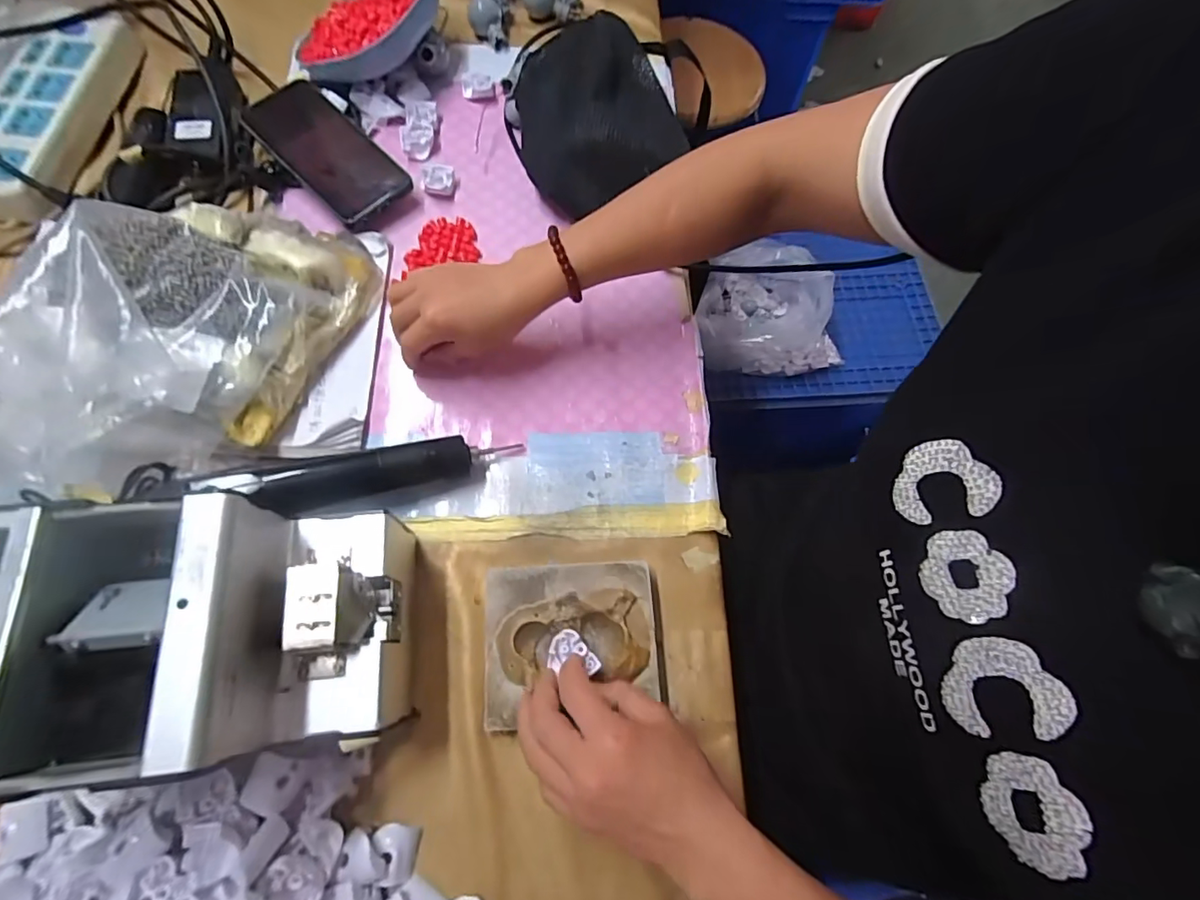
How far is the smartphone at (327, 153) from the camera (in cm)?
50.2
